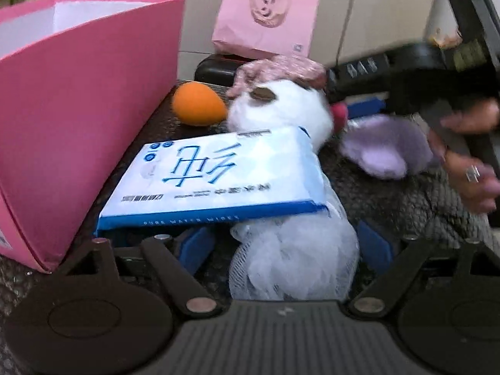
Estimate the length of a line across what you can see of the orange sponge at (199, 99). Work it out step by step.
Physical size ≈ 4.0 cm
Endpoints: (199, 82), (199, 126)
Size in pixels = 126 − 82 = 44 px
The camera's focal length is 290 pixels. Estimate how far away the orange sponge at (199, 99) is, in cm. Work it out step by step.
Depth = focal length × physical size / size in pixels = 290 × 4.0 / 44 = 26.4 cm
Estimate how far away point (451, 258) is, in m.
0.08
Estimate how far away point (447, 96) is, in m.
0.18
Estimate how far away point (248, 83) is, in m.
0.26
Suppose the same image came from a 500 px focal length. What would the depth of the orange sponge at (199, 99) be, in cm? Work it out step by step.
Depth = focal length × physical size / size in pixels = 500 × 4.0 / 44 = 45.5 cm
